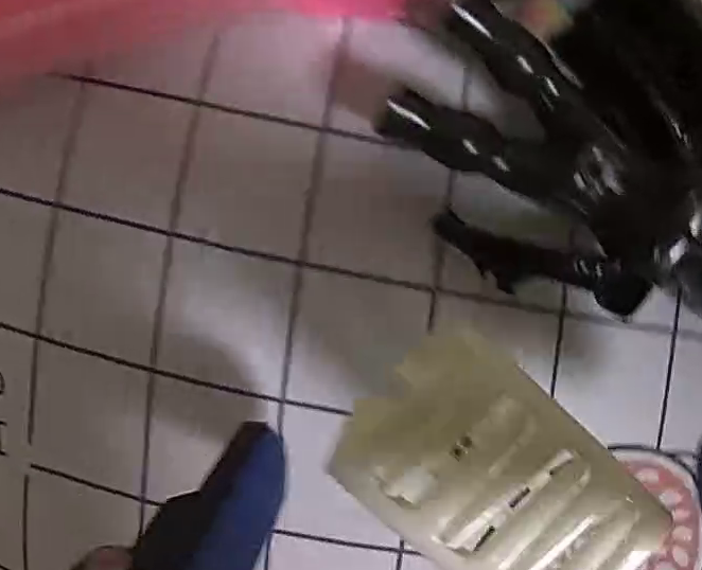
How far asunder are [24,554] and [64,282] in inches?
2.39

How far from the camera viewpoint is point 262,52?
12.7 cm

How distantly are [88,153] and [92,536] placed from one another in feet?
0.257

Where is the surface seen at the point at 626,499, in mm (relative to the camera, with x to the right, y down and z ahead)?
(40, 33, 88)

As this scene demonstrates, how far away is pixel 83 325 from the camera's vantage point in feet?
0.408

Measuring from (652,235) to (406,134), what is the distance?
5.0 cm

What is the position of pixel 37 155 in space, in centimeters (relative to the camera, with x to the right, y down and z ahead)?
(-6.7, -2.6, 12.5)

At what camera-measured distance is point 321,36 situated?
0.417 feet

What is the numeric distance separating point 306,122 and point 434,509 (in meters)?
0.077

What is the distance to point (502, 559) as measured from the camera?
88 mm

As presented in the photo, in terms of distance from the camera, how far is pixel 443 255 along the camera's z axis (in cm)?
12.7

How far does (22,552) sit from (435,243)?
11.3 cm

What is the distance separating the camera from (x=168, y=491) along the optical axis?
12.4 centimetres

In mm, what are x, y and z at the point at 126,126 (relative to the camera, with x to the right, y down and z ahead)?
(-47, -31, 125)

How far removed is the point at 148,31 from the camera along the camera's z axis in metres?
0.122

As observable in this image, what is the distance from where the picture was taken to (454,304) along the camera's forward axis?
126 millimetres

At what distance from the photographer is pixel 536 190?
11.5 cm

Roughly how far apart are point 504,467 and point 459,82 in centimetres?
7.8
